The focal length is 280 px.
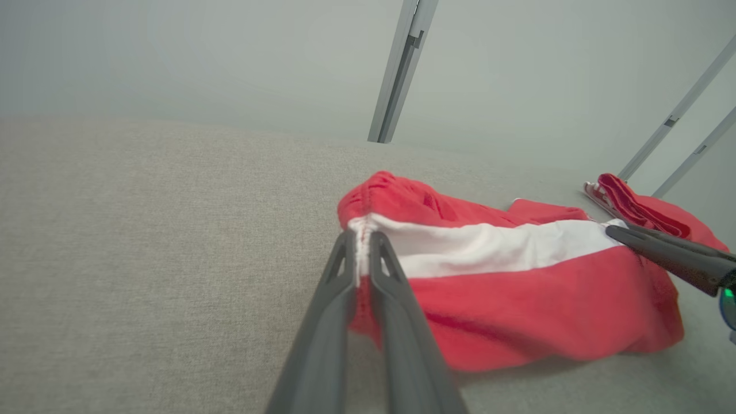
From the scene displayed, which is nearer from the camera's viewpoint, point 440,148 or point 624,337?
point 624,337

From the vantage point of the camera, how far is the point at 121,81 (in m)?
0.521

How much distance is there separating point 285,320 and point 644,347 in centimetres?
27.2

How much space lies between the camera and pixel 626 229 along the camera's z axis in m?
0.231

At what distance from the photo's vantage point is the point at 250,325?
15.9 cm

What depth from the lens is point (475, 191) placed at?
13.74 inches

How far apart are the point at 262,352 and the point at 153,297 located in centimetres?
7.2

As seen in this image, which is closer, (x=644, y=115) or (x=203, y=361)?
(x=203, y=361)

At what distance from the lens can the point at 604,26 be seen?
672 millimetres

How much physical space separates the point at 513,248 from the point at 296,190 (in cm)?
18.8

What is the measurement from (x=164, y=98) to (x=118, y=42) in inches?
4.44

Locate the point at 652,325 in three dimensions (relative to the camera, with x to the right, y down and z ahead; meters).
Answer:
(0.216, 0.082, 0.204)

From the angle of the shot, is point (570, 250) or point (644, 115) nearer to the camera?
point (570, 250)

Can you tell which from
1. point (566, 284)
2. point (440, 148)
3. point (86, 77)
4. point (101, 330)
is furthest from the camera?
point (440, 148)

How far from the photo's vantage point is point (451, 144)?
2.662 ft

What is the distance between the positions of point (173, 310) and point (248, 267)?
1.88 inches

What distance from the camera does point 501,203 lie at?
1.113 feet

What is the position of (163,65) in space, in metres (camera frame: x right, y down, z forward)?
(-0.393, -0.294, 0.523)

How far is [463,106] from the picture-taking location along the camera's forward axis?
740 millimetres

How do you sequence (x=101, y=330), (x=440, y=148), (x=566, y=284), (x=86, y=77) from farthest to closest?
(x=440, y=148)
(x=86, y=77)
(x=566, y=284)
(x=101, y=330)

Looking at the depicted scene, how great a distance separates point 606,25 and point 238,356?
39.97 inches

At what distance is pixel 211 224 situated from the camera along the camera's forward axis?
0.207 metres

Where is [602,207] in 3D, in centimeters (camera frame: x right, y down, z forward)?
(35.8, -1.6, 41.9)
